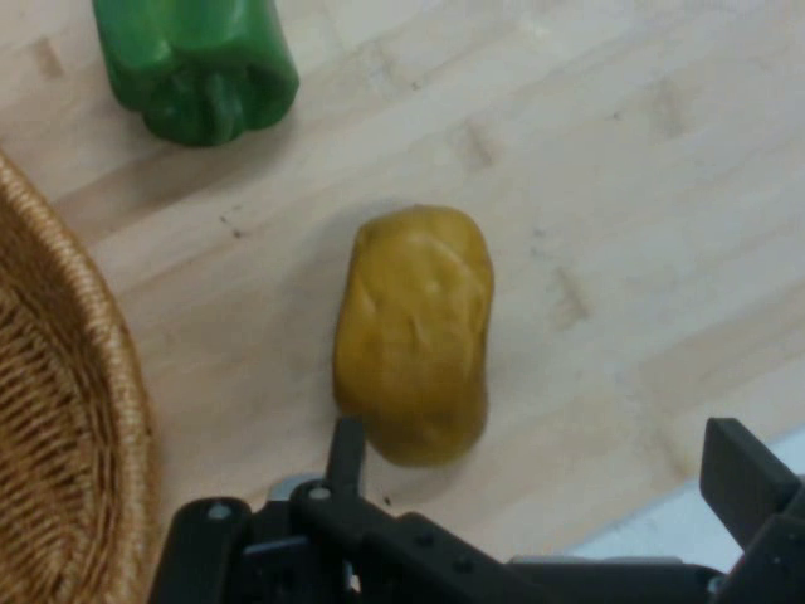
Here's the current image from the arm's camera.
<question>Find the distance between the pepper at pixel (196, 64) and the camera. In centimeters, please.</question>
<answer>26.1</answer>
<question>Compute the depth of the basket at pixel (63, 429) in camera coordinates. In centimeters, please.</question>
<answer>29.8</answer>
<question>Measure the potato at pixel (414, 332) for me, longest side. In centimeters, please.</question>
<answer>9.2</answer>
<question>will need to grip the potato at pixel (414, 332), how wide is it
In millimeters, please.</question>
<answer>51</answer>
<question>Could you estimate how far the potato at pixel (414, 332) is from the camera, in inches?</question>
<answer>9.8</answer>
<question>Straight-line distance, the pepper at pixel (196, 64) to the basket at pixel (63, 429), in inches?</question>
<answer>5.9</answer>
